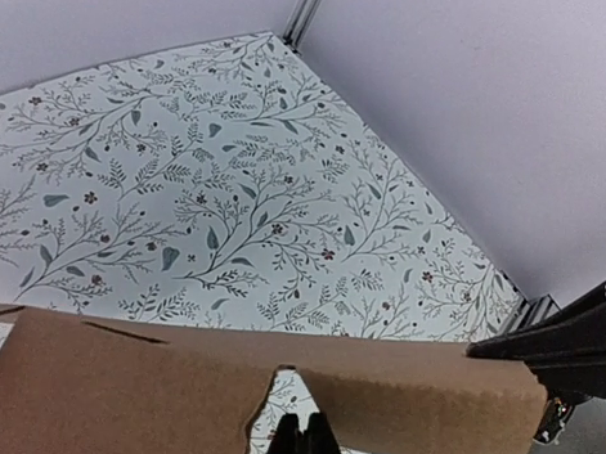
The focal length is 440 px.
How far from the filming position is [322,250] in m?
0.585

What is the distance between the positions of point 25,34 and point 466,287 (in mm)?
748

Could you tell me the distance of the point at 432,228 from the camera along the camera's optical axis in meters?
0.696

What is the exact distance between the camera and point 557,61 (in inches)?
21.74

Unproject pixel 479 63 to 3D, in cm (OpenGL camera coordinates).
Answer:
(29.1, 26.6, -64.6)

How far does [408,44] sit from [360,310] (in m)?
0.479

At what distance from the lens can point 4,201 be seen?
1.449 feet

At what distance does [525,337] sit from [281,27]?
86.7 cm

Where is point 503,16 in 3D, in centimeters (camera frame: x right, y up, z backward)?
(31.5, 32.7, -58.1)

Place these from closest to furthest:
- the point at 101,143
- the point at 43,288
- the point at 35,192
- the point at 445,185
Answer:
the point at 43,288 → the point at 35,192 → the point at 101,143 → the point at 445,185

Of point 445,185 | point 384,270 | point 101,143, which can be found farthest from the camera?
point 445,185

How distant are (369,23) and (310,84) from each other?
0.540 ft

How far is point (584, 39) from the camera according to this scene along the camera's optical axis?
0.507 meters

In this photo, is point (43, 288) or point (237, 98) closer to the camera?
point (43, 288)

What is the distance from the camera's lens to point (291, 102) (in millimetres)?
733

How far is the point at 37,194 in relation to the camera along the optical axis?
0.465 metres

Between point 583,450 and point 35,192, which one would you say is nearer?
point 35,192

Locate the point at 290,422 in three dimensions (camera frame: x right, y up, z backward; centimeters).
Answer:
(-0.3, -4.2, -8.8)

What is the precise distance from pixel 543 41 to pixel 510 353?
0.614m

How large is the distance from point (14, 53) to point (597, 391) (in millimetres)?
680

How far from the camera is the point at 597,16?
47.8 centimetres

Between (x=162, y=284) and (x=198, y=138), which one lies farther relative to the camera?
(x=198, y=138)

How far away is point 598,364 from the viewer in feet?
0.344
